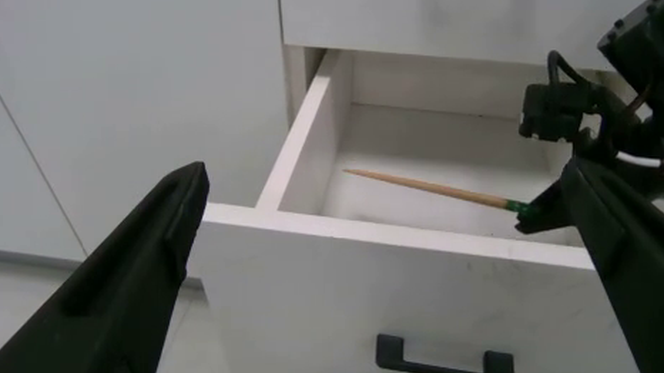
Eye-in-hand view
Q1. Find the distance between the spot at column 144, row 137 and the camera. Use millimeters.
A1. Roughly 620 mm.

Q2. Find the distance between the spot at column 6, row 319 and the camera. Use millimeters.
A2. Roughly 856 mm.

Q3. Find the distance between the spot at column 636, row 285 and the camera. Use millimeters.
A3. Roughly 94 mm.

Q4. Find the distance between the spot at column 134, row 191 and the camera. Use millimeters.
A4. Roughly 685 mm.

Q5. Find the distance between the spot at column 506, row 306 and the camera. Use millimeters.
A5. Roughly 304 mm.

Q6. Find the distance between the spot at column 278, row 67 and the camera. Use millimeters.
A6. Roughly 523 mm.

